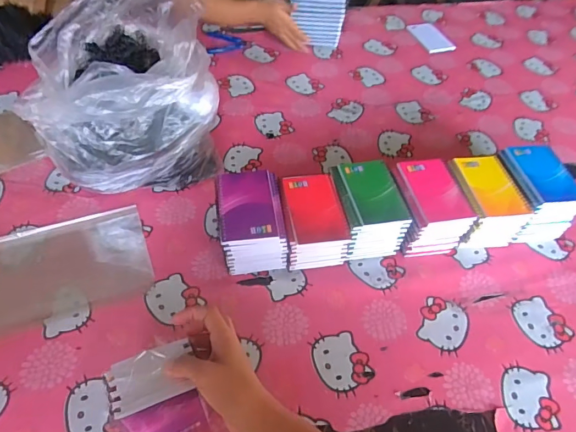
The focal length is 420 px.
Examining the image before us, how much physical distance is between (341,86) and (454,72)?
1.028 feet

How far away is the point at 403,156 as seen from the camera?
864mm

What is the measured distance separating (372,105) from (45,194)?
69.8cm

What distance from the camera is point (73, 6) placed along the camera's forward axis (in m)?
0.653

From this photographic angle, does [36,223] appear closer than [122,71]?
No

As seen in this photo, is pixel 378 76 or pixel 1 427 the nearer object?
pixel 1 427

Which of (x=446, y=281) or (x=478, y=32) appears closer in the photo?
(x=446, y=281)

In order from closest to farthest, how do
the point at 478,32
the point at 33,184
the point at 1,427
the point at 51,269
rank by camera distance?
the point at 1,427 < the point at 51,269 < the point at 33,184 < the point at 478,32

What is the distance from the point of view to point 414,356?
1.974ft

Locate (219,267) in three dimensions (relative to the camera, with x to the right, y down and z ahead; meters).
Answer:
(-0.109, 0.082, 0.670)

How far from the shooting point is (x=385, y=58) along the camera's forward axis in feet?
3.651

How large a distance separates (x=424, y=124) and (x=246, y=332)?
2.028 ft

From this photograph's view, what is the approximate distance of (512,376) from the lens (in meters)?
0.592

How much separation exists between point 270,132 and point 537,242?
0.543 m

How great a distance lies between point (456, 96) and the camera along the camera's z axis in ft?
3.350

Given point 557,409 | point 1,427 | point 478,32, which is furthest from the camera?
point 478,32

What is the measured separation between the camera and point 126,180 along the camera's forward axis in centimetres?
70.9

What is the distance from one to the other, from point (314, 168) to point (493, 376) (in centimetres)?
46.2

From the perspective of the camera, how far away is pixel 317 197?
659mm

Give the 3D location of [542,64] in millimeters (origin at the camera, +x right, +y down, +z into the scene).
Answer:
(671, -401, 1114)

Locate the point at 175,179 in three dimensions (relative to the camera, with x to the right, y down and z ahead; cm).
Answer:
(-20.3, -6.6, 75.7)

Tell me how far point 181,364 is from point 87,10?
1.866 feet

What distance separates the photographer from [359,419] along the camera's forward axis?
544 mm
